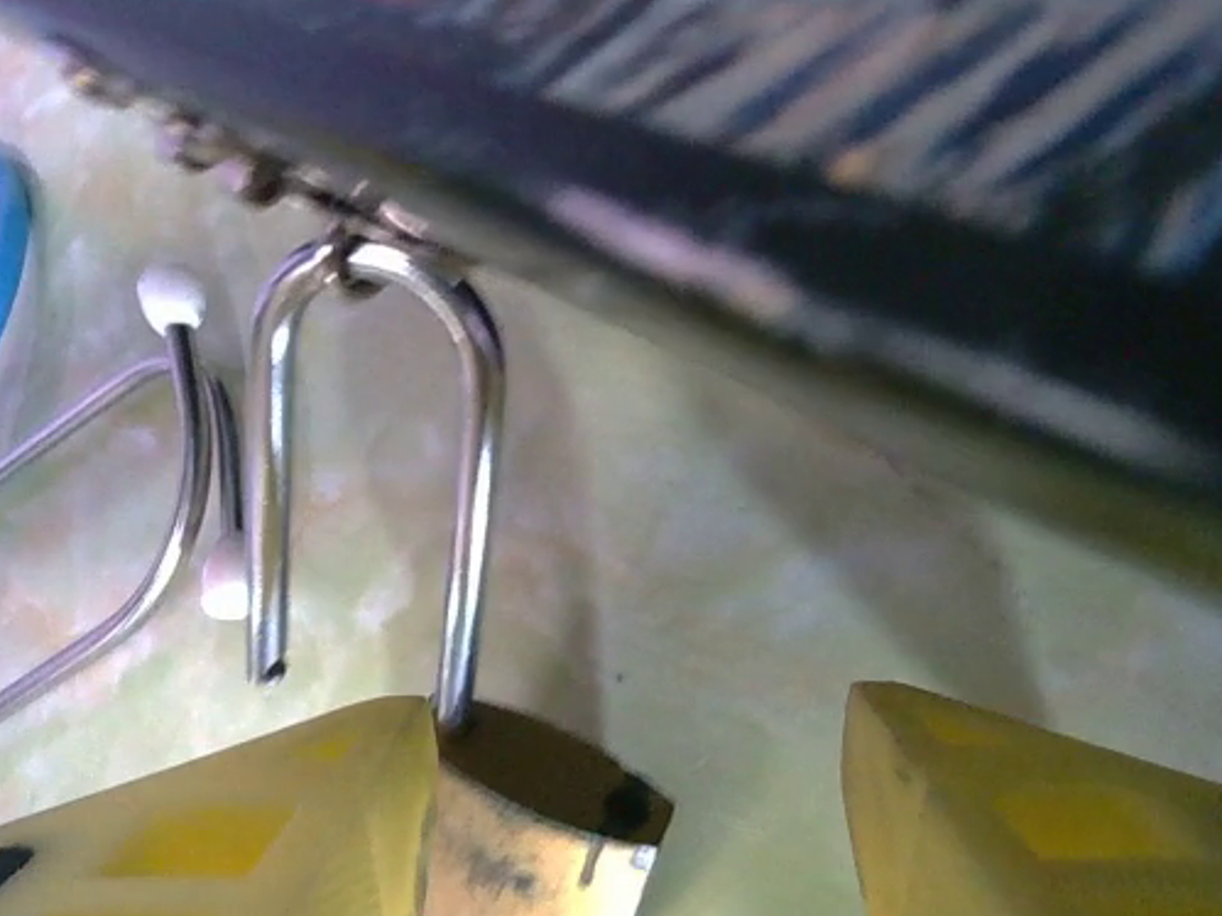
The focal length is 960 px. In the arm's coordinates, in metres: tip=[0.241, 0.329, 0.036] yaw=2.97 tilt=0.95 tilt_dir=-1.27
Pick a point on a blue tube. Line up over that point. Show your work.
Blue tube: at (1, 275)
Where the gripper would land: (745, 732)
Gap right in the picture ≈ -0.186 m
Gap up in the picture ≈ 0.106 m
Picture right, in the arm's axes = (cos(yaw), sin(yaw)) = (cos(2.97), sin(2.97)) = (-0.985, 0.171)
Picture up, in the arm's axes = (-sin(yaw), cos(yaw)) = (-0.171, -0.985)
Move = gap right × picture right + gap up × picture up = -0.186 × (-0.985, 0.171) + 0.106 × (-0.171, -0.985) = (0.165, -0.136) m
Target = tip + move = (0.241, 0.329) + (0.165, -0.136) = (0.406, 0.193) m
Distance to move = √(0.165² + (-0.136)²) = 0.214 m
Lined up before moving (within 0.02 m)? 0.214 ≥ 0.02, so no
